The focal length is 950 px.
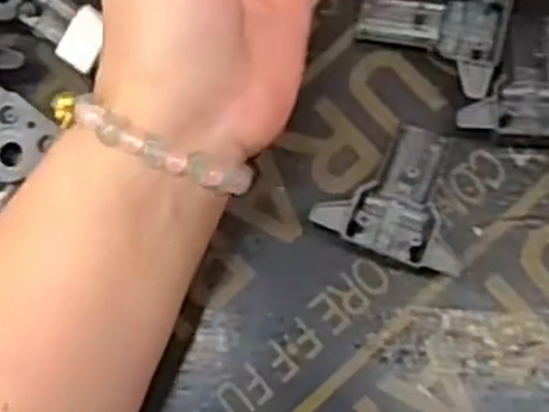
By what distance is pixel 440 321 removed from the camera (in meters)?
0.379

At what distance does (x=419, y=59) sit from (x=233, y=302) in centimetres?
12.7

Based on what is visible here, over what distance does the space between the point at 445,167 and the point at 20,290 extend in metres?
0.178

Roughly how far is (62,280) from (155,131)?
0.189ft

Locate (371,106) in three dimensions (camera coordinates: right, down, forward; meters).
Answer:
(0.040, -0.041, 0.394)

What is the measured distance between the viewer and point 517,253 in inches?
15.05

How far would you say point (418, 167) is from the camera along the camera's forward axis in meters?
0.381

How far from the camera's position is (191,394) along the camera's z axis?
0.375m

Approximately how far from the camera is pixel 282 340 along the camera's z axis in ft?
1.242

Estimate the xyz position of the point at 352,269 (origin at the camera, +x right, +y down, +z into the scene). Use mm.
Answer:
(31, 25, 383)

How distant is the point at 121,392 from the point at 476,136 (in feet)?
0.574

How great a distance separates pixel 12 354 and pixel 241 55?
124mm

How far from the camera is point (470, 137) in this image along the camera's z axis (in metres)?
0.390

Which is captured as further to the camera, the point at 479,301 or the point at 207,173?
the point at 479,301

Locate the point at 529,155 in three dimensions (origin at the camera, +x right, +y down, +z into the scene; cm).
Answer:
(10.3, -2.0, 39.0)

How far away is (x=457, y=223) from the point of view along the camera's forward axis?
38.5 cm

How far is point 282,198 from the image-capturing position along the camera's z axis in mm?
389

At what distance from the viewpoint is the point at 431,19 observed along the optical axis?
0.392 meters

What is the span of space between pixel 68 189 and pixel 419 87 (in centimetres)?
16.1

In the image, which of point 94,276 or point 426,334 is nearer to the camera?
point 94,276

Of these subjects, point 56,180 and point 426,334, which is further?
point 426,334
